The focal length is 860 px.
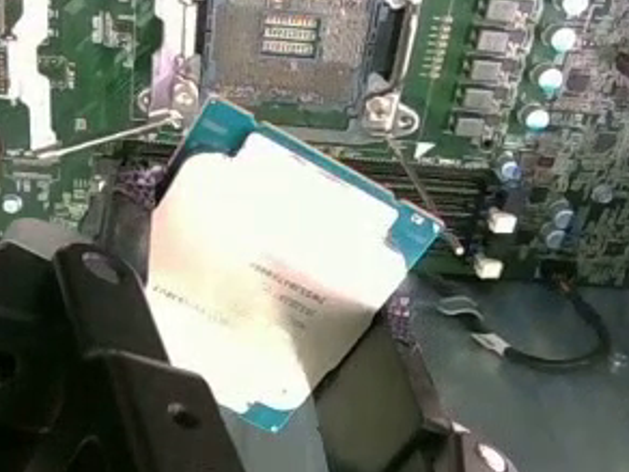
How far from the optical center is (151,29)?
0.986ft

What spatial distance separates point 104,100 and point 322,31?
81 millimetres

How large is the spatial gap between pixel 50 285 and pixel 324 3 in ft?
0.700

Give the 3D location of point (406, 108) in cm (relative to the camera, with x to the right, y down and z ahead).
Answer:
(3.2, -4.5, 32.5)

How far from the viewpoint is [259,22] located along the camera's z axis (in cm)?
30.2

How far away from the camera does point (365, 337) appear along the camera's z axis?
0.151 metres

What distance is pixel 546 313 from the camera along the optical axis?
1.156ft

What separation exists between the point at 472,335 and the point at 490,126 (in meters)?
0.077

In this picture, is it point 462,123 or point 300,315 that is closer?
point 300,315

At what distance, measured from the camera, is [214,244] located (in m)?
0.144

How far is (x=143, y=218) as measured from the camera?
0.442ft

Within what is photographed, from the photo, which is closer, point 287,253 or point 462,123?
point 287,253

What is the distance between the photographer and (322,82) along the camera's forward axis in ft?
1.032

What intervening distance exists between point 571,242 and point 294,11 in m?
0.147

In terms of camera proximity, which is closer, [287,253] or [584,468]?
[287,253]

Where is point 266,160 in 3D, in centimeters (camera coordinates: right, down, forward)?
(-0.8, -1.2, 14.2)

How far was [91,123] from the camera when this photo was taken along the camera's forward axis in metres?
0.314

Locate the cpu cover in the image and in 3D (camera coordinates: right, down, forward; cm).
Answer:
(80, 24), at (-8.1, -7.3, 29.7)
